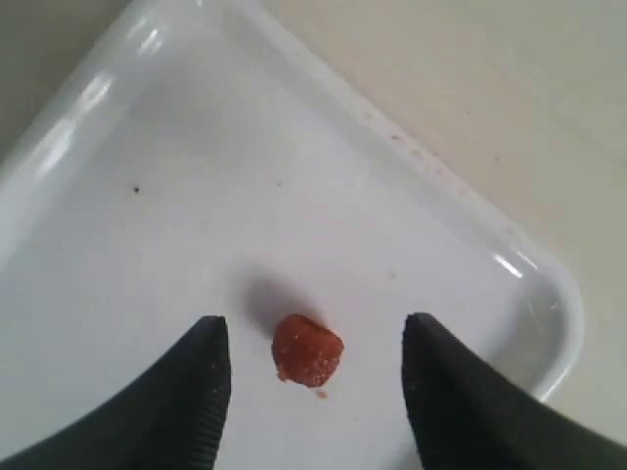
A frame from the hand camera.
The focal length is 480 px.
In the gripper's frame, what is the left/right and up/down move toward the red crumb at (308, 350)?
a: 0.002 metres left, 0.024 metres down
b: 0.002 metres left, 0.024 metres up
a

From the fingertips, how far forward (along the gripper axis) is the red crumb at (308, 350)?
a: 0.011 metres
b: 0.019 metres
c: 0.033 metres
c

